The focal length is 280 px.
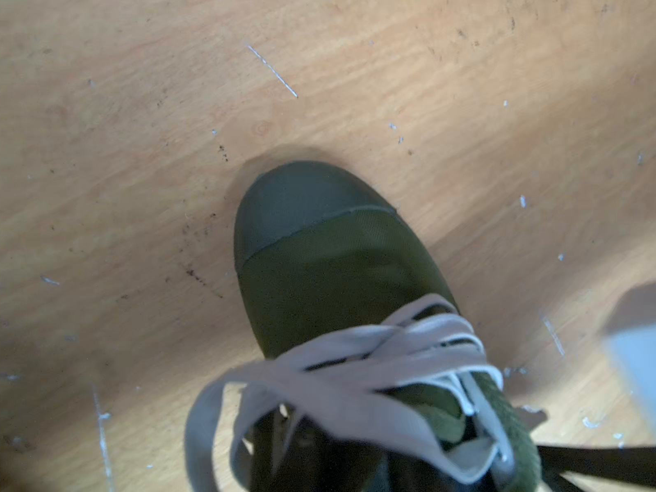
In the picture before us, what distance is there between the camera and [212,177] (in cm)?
17.9

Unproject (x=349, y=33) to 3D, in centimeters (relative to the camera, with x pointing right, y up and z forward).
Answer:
(1.6, 14.3, 19.8)

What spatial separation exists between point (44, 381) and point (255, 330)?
0.116 m

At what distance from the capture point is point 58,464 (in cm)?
15.4

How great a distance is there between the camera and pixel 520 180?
189mm

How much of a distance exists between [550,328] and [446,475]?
16.9cm

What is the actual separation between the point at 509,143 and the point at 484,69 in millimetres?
57

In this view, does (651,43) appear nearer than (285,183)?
No

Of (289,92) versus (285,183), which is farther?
(289,92)

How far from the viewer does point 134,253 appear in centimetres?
17.1

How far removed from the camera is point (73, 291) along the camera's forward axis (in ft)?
0.548

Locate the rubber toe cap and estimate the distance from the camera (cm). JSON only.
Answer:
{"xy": [301, 204], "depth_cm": 16.0}

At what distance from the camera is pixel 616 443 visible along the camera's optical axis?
0.165 m

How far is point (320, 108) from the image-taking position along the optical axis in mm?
189

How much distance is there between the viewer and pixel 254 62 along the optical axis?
191mm

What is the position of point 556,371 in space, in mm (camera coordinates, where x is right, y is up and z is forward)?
(152, -78, 171)

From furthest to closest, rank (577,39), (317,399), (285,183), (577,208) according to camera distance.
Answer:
(577,39) > (577,208) > (285,183) > (317,399)

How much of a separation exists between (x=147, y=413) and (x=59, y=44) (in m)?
0.219
